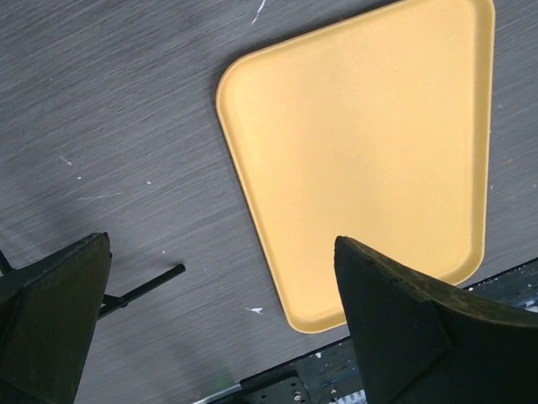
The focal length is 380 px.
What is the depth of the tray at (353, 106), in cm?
33.2
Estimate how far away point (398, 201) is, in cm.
37.0
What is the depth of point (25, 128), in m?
0.288
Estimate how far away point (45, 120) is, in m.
0.287
